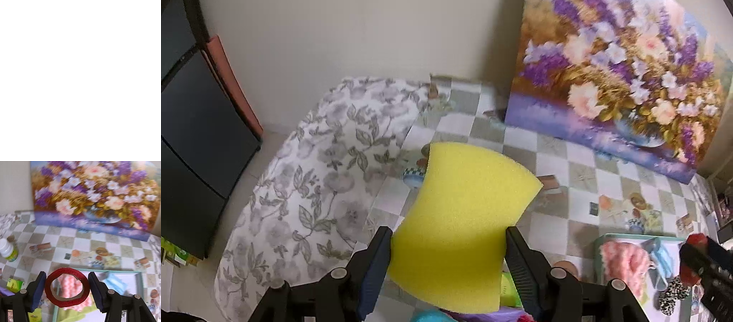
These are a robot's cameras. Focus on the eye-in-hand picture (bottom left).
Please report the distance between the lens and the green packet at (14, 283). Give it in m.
0.232 m
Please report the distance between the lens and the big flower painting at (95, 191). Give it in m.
0.325 m
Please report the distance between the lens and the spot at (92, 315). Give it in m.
0.220 m
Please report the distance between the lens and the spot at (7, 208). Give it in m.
0.484 m
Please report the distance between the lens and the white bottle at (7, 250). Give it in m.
0.250 m
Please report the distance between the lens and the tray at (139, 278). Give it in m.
0.287 m
